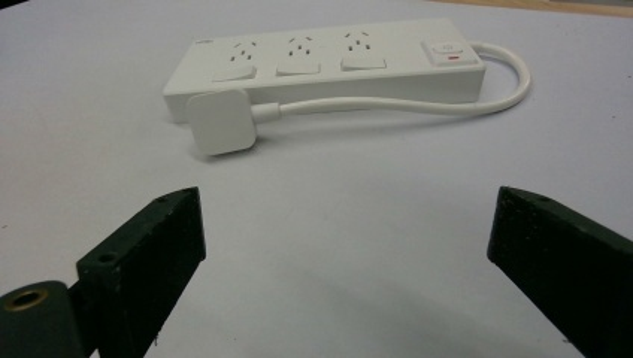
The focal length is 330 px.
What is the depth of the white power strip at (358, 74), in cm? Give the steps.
Real size ~ 25.5 cm
Opposite edges: (167, 104), (510, 52)
Apparent size = sqrt((510 - 167)**2 + (104 - 52)**2) = 347 px
Depth = focal length * real size / apparent size = 330 * 25.5 / 347 = 24.3 cm
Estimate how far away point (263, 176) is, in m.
0.19
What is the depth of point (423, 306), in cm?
12.7
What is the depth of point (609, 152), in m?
0.18
